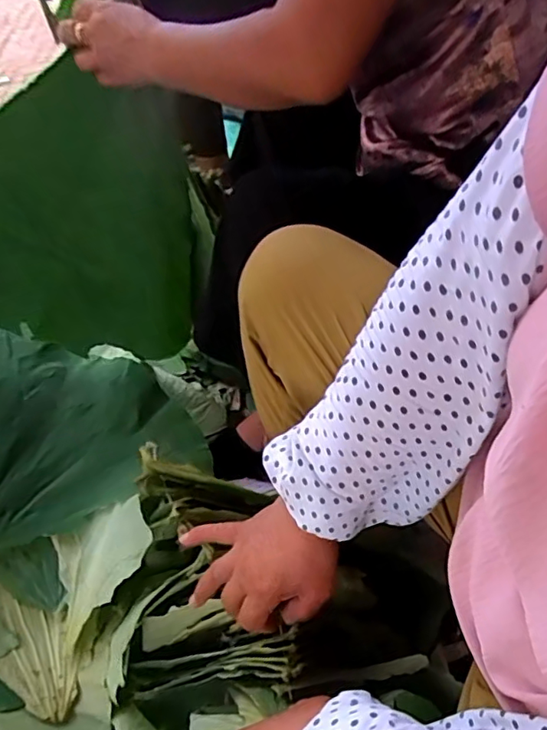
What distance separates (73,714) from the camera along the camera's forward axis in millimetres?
650

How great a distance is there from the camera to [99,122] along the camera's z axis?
2.635ft

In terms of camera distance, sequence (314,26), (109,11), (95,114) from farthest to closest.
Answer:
(95,114) > (109,11) > (314,26)

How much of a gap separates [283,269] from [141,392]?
511mm

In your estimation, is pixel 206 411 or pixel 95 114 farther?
pixel 206 411

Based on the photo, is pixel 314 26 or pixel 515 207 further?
pixel 314 26

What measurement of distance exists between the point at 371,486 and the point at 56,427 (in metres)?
0.607

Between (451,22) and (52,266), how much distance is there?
604mm

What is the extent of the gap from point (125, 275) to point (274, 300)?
0.482 metres

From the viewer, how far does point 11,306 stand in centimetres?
87.7

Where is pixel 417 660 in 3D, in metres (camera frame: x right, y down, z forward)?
(0.169, 0.350, 0.571)

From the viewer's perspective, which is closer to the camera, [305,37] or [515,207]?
[515,207]

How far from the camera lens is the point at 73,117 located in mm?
786

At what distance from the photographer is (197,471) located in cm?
57.9

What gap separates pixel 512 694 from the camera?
0.288m

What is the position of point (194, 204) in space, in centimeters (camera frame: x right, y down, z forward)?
(-11.2, -23.1, 91.0)

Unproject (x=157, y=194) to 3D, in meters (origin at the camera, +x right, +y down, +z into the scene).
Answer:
(-0.160, -0.234, 0.876)

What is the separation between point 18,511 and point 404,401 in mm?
631

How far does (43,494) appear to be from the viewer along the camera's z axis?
0.804m

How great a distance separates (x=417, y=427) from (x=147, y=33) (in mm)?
550

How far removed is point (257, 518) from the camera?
50.0 centimetres

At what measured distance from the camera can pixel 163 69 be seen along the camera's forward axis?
65.3cm

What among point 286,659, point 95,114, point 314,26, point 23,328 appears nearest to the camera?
point 286,659
